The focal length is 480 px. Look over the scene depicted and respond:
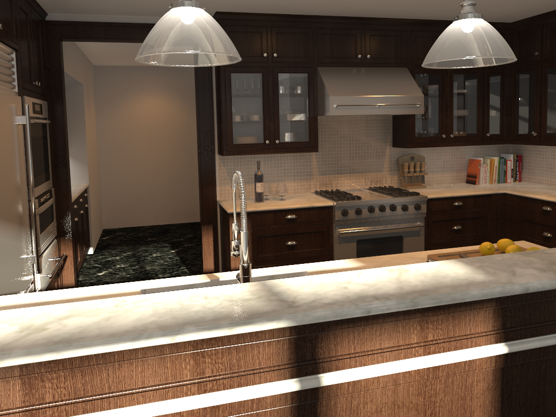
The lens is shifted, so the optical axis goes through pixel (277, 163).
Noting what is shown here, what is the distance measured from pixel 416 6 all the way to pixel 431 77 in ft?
2.82

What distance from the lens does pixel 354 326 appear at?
53.5 inches

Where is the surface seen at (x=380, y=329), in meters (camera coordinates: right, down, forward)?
(0.30, 0.48, 1.39)

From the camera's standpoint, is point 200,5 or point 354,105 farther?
point 354,105

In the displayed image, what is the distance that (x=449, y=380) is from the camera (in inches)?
57.9

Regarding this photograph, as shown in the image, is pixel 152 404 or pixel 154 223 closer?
pixel 152 404

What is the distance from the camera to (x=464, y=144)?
16.1 feet

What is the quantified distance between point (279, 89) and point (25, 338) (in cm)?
341

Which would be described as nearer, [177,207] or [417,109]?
[417,109]

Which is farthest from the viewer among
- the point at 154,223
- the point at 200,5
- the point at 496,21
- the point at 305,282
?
the point at 154,223

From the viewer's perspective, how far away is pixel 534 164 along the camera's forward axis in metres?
5.13

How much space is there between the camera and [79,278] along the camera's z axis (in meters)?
5.19

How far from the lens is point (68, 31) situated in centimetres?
412

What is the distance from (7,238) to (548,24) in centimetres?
477

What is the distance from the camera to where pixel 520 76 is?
4861mm

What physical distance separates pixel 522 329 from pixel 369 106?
2.94m

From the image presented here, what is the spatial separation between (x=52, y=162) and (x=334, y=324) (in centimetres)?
342

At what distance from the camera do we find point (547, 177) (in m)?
4.97

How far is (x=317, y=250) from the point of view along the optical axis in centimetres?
424

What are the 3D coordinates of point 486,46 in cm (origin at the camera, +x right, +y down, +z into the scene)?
(68, -38, 158)

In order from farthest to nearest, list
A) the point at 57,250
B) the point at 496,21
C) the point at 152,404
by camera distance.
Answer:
the point at 496,21, the point at 57,250, the point at 152,404

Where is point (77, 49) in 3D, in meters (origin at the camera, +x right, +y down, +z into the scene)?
(-2.35, -1.34, 5.62)

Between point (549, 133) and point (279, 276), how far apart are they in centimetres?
352
